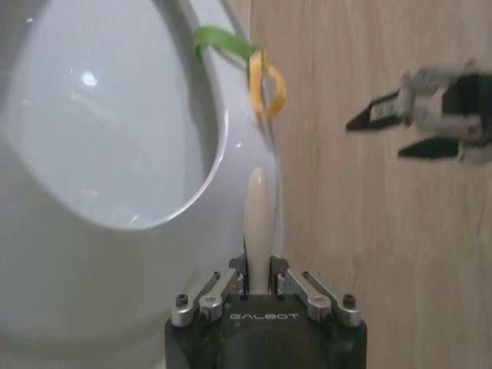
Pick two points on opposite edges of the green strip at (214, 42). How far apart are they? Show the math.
Physical span: about 7.6 cm
Edge pixels: (193, 42), (249, 44)
Span in the image = sqrt((249 - 193)^2 + (44 - 42)^2) = 56 px
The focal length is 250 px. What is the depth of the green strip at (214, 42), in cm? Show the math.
Distance = focal length * physical span / span in the image = 250 * 7.6 / 56 = 33.9 cm
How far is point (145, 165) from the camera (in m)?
0.291
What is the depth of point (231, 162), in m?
0.276
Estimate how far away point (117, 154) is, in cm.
27.1
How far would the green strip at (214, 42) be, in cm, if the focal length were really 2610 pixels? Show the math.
Distance = focal length * physical span / span in the image = 2610 * 7.6 / 56 = 354.2 cm
